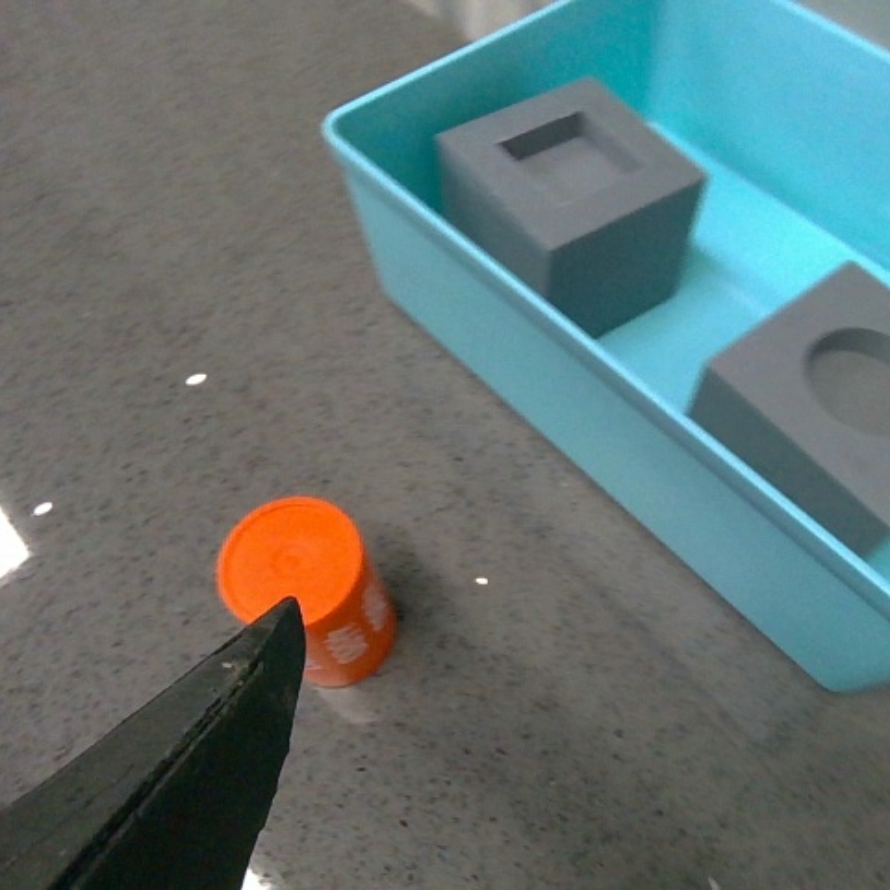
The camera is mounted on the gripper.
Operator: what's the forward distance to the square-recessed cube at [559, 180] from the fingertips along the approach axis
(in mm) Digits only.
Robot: 289
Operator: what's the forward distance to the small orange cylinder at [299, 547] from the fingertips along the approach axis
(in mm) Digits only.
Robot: 115
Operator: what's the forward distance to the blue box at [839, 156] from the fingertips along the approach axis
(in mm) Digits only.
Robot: 352
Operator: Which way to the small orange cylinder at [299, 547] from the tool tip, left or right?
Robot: left
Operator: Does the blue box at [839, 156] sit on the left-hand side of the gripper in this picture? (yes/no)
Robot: No
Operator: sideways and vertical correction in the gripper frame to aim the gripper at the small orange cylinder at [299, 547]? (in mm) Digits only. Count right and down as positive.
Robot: [-84, 75]
